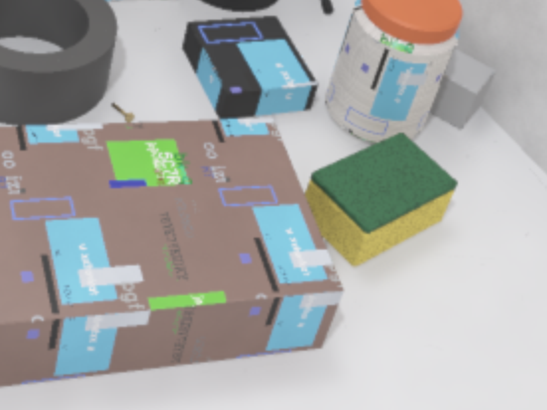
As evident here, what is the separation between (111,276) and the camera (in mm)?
661

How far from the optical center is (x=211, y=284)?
672mm

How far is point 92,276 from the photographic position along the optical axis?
0.658m

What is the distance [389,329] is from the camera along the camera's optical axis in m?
0.751

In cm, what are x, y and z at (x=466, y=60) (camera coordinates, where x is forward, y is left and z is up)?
(90.4, -14.8, 11.0)

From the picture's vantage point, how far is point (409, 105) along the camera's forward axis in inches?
33.15

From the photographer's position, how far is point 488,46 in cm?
90.6

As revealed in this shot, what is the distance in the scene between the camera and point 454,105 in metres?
0.894

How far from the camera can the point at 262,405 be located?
692mm

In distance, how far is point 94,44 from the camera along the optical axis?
0.805 m
